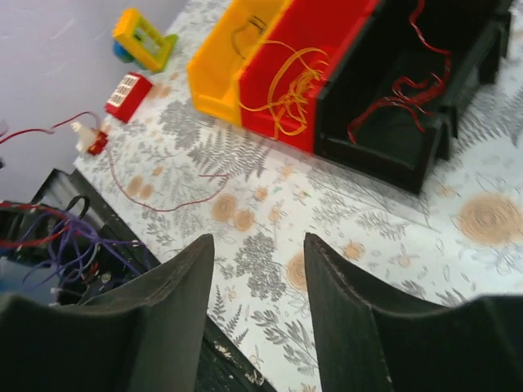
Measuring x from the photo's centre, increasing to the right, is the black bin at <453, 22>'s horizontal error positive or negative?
Positive.
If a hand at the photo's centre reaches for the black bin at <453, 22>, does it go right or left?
Right.
